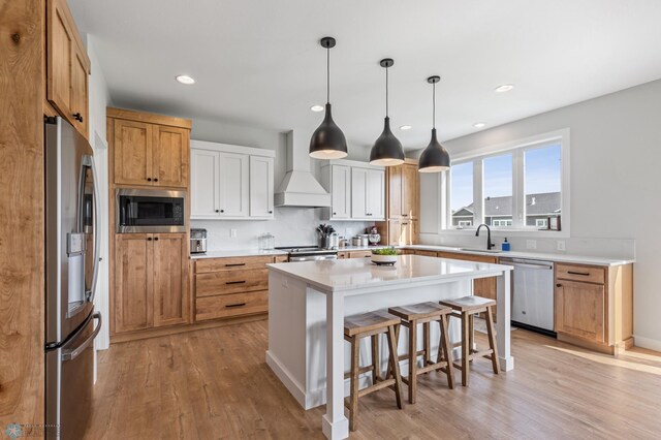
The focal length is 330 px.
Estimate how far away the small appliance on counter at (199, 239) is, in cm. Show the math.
Edges: (198, 228), (198, 253)
True size ≈ 33.2 cm
Size in the image = 253 − 228 = 25 px
Depth = focal length × true size ÷ size in the image = 330 × 33.2 ÷ 25 = 438.2 cm
